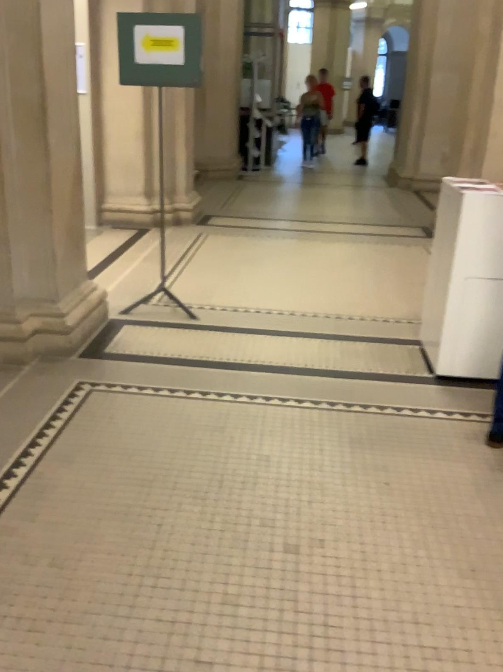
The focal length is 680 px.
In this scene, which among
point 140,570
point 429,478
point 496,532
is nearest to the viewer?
point 140,570

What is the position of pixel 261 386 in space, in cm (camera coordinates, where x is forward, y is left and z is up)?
(349, -5, -26)

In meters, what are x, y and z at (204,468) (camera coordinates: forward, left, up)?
(2.72, 0.19, -0.53)

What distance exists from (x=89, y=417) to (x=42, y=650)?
138 cm

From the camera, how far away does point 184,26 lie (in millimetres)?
4134

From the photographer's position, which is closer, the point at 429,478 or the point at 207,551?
the point at 207,551

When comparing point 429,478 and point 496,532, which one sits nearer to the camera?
point 496,532

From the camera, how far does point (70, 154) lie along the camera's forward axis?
12.2 ft

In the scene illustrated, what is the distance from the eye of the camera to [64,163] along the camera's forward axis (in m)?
3.67

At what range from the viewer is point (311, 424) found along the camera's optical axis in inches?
123

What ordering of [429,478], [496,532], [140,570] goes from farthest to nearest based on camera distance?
[429,478], [496,532], [140,570]

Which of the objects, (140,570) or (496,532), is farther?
(496,532)

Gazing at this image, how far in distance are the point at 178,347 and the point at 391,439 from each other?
1.44 meters

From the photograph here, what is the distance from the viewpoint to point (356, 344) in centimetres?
408

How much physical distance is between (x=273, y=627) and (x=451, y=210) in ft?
7.75

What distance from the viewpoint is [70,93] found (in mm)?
3621

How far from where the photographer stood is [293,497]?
8.38 feet

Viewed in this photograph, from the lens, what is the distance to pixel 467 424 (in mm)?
3170

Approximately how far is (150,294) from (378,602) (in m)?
3.18

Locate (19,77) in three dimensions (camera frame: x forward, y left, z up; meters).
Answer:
(3.39, 1.14, 1.27)

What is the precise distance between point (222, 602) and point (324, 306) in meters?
2.94

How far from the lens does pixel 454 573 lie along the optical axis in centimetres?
217

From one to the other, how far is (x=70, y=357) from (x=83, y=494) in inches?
53.1
